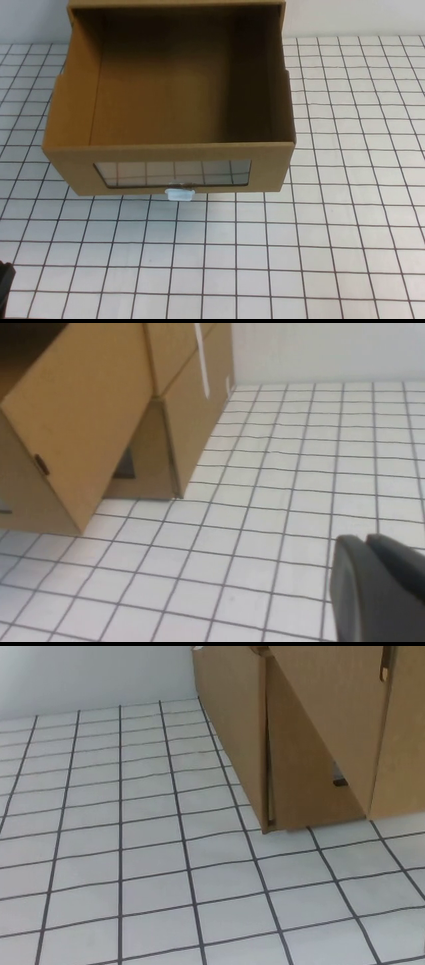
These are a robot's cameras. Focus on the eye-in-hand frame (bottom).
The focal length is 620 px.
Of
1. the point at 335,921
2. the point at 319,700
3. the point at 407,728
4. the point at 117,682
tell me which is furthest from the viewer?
the point at 117,682

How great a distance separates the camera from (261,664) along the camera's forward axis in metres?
0.399

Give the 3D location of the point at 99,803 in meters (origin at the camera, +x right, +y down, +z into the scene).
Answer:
(-0.097, -0.002, 0.538)

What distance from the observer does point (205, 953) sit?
0.368m

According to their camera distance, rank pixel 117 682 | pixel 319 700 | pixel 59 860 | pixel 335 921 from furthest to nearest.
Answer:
pixel 117 682 → pixel 59 860 → pixel 335 921 → pixel 319 700

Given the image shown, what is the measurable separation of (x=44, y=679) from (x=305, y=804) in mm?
374

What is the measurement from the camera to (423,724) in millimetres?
235

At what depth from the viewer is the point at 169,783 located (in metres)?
0.561

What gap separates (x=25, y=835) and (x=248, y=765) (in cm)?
18.4

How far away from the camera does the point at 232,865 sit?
442mm

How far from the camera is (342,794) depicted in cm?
46.1

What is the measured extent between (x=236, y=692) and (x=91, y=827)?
0.160 m

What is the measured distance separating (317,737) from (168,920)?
6.40 inches

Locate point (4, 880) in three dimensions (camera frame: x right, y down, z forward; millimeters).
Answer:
(-146, 52, 450)

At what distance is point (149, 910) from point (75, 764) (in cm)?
24.8

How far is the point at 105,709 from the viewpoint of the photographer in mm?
734

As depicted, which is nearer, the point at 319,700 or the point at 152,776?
the point at 319,700

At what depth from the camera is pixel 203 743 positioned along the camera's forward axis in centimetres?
63.3

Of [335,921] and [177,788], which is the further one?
[177,788]

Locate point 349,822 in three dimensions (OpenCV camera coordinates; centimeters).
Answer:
(10.6, 1.4, 47.7)

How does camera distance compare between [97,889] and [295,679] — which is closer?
[295,679]

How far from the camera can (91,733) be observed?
0.678m

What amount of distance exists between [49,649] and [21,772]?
0.156 meters
